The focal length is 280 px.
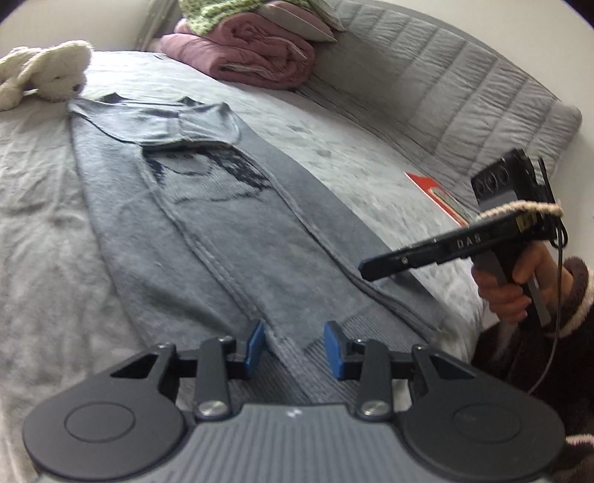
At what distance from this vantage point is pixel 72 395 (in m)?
0.051

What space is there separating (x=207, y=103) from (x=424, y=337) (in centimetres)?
59.9

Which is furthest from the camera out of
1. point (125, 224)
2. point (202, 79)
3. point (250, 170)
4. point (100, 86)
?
point (202, 79)

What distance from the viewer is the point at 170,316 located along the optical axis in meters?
0.141

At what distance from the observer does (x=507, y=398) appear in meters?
0.051

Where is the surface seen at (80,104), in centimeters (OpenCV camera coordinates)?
(-31.5, -23.2, 26.9)

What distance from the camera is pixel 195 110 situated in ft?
1.375

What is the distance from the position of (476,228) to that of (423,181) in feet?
2.122

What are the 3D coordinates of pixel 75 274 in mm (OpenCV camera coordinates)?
(-138, 8, 136)

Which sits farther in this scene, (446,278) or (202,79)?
(202,79)

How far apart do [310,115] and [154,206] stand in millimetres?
740

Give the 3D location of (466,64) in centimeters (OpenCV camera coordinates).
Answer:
(66.4, -75.1, 69.9)

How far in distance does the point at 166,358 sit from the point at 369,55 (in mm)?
1292

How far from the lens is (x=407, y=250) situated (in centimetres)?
21.1

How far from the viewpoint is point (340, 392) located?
0.476 feet

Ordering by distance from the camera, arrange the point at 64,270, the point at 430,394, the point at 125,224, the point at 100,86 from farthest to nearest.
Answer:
the point at 100,86 > the point at 125,224 > the point at 64,270 > the point at 430,394

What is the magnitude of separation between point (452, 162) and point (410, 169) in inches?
7.08

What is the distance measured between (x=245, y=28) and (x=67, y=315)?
3.631 ft

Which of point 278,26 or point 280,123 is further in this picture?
point 278,26

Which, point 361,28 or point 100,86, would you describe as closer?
point 100,86

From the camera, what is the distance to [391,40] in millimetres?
853

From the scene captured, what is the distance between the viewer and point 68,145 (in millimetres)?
221

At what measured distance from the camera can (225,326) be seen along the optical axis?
0.500ft
